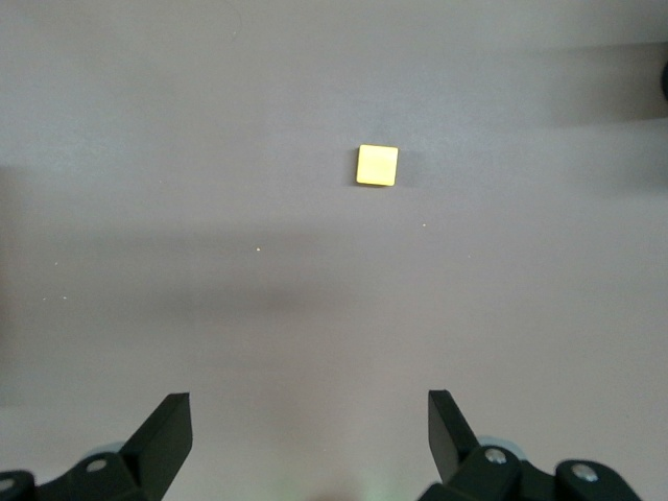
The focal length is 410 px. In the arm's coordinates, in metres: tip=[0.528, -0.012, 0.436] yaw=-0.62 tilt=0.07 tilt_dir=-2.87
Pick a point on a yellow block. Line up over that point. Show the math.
Yellow block: pixel (376, 166)
Going straight down, the gripper lands at: (339, 242)
Error right in the picture ≈ 0.052 m
Error up in the picture ≈ 0.107 m
Picture right, in the arm's axes = (cos(yaw), sin(yaw)) = (cos(-0.62), sin(-0.62)) = (0.814, -0.581)
Picture up, in the arm's axes = (-sin(yaw), cos(yaw)) = (0.581, 0.814)
Move = error right × picture right + error up × picture up = 0.052 × (0.814, -0.581) + 0.107 × (0.581, 0.814) = (0.104, 0.057) m
Target = tip + move = (0.528, -0.012) + (0.104, 0.057) = (0.632, 0.045) m
Length of the move = √(0.104² + 0.057²) = 0.119 m
Lined up before moving (within 0.02 m)? 0.119 ≥ 0.02, so no
